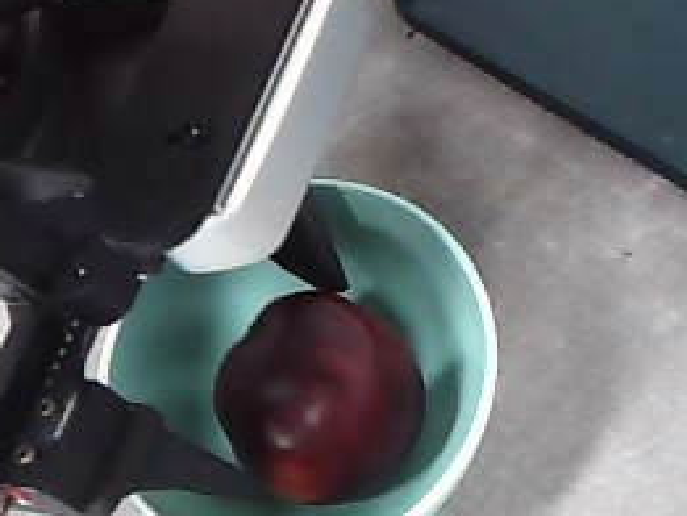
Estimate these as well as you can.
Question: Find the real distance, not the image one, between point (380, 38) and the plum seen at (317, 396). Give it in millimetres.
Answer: roughly 175 mm

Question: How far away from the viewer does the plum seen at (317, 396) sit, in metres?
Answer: roughly 0.324 m

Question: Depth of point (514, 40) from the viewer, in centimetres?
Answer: roughly 43.2 cm

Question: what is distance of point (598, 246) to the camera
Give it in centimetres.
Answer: roughly 39.4 cm

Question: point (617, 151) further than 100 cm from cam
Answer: no

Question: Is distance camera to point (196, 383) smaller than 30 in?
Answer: yes

